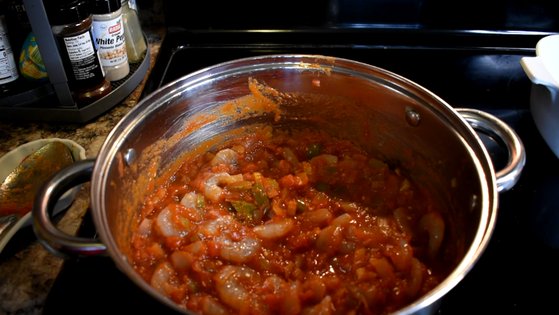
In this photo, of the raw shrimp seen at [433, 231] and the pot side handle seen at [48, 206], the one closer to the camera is the pot side handle.
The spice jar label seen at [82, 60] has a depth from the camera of 53cm.
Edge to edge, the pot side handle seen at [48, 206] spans 5cm.
